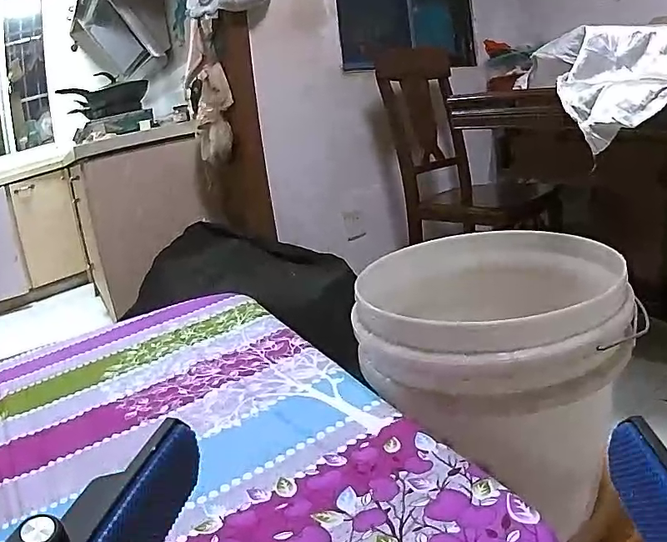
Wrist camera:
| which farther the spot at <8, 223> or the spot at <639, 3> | the spot at <8, 223> |
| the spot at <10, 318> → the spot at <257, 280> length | 2.1 metres |
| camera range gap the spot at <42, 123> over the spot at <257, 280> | 1.7 metres |
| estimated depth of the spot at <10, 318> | 2.6 metres |
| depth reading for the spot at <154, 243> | 1.8 metres |
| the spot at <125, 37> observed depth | 2.4 metres |
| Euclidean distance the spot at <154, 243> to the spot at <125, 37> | 1.4 metres |
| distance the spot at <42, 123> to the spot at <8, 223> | 0.9 metres |
